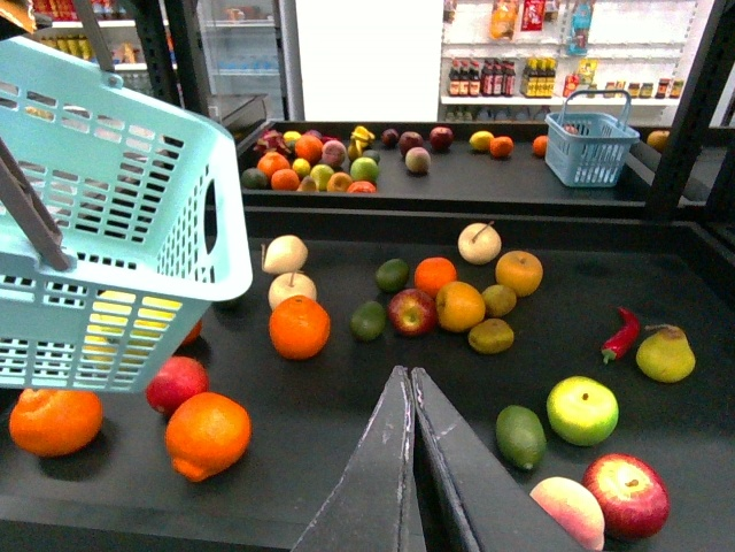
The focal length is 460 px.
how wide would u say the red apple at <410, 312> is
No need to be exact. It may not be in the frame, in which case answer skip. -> Roughly 8 centimetres.
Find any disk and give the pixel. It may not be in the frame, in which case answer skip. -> skip
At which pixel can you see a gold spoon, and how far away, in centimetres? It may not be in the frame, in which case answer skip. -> skip
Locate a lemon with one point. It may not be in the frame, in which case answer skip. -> <480, 140>
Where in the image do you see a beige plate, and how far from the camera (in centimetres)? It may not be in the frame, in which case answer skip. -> skip
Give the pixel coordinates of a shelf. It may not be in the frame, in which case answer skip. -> <689, 443>
